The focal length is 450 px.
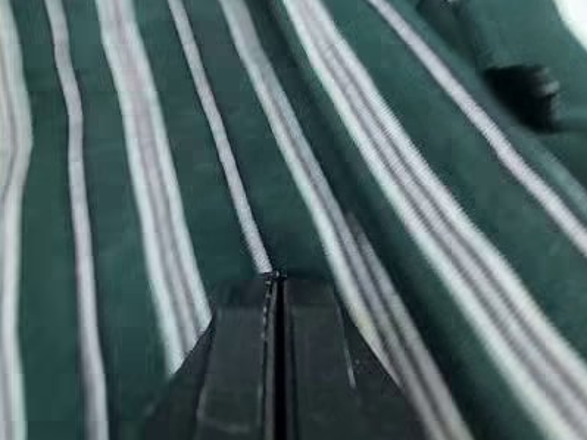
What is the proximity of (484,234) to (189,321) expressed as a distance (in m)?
0.063

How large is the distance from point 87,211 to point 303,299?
6.8 cm

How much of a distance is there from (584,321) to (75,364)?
0.326ft

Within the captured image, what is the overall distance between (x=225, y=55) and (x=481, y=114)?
0.247 ft

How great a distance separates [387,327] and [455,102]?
0.058 metres

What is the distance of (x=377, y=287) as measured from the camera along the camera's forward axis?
0.309ft

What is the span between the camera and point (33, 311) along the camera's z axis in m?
0.097

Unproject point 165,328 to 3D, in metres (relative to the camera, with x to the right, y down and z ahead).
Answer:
(-0.028, 0.023, 0.093)

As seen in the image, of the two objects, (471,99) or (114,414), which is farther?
(471,99)

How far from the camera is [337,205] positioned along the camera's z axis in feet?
0.349

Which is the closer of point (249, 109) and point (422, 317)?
point (422, 317)

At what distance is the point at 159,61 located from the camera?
142 millimetres

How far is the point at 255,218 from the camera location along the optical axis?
0.356 feet

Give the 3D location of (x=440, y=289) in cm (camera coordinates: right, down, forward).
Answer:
(2.9, 1.4, 8.9)

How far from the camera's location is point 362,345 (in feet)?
0.217

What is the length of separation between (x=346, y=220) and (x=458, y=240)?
24 mm

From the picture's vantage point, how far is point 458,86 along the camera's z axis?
0.384ft

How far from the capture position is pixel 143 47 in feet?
0.480

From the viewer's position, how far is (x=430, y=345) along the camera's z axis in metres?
0.085

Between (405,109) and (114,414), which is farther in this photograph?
(405,109)

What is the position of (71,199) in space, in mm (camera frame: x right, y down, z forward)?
(-57, -5, 114)
